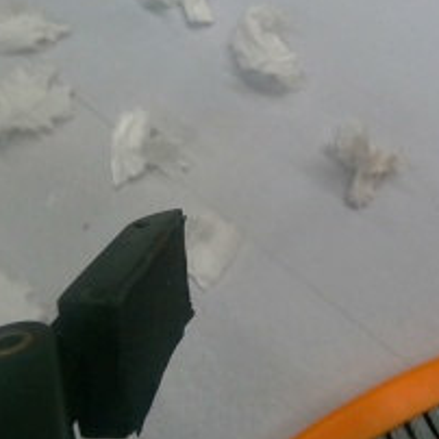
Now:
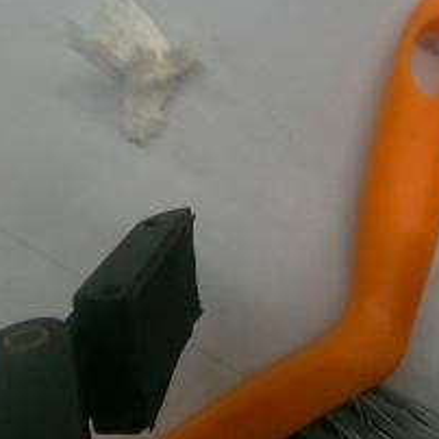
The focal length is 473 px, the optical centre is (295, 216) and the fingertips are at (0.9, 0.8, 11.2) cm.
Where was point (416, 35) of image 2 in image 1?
out of view
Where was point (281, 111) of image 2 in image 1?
out of view
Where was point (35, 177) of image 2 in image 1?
[284, 215]
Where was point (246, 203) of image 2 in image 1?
[419, 255]
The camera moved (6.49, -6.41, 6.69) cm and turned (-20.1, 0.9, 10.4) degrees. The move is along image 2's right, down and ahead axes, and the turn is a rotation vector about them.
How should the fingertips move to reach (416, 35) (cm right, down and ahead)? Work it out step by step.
Match in image 1: out of view, so can't triangulate
Estimated depth ~ 13.8 cm
Right of the camera = (x - centre x) * depth / focal length = (416 - 295) * 13.8 / 473 = 3.5 cm
Down from the camera = (y - centre y) * depth / focal length = (35 - 216) * 13.8 / 473 = -5.3 cm
Offset = (right, down, depth) - fingertips = (3.5, -5.3, 13.8) - (0.9, 0.8, 11.2) = (2.6, -6.1, 2.6) cm
Between the fingers? no
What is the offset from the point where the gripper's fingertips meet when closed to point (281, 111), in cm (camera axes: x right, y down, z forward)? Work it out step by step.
Match in image 1: out of view, so can't triangulate
Estimated depth ~ 14.7 cm
Right of the camera = (x - centre x) * depth / focal length = (281 - 295) * 14.7 / 473 = -0.4 cm
Down from the camera = (y - centre y) * depth / focal length = (111 - 216) * 14.7 / 473 = -3.3 cm
Offset = (right, down, depth) - fingertips = (-0.4, -3.3, 14.7) - (0.9, 0.8, 11.2) = (-1.3, -4.1, 3.5) cm
Between the fingers? no
